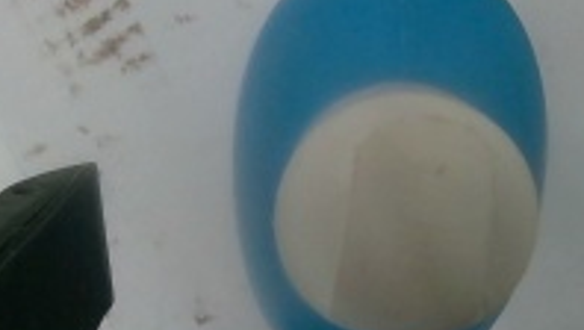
which farther pixel x=379, y=89 vs pixel x=207, y=195: pixel x=207, y=195
z offset pixel x=148, y=166 from pixel x=328, y=319 (centimeters): 19
real distance pixel x=207, y=195 to pixel x=137, y=201 (centimeters): 3
